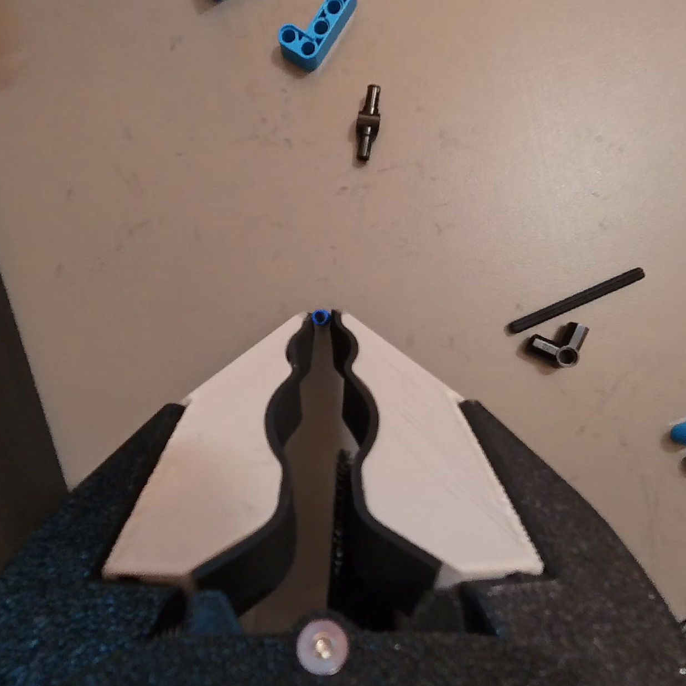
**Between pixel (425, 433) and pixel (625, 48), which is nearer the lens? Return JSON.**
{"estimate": "pixel (425, 433)"}

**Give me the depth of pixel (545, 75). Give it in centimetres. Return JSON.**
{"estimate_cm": 16.3}

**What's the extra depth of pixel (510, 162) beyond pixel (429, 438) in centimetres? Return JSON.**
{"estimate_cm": 7.7}

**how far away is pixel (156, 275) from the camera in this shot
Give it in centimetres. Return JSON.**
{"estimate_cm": 16.6}

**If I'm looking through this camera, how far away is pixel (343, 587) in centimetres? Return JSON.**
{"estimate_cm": 16.1}

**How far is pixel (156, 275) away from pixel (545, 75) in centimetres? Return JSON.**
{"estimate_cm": 15.6}

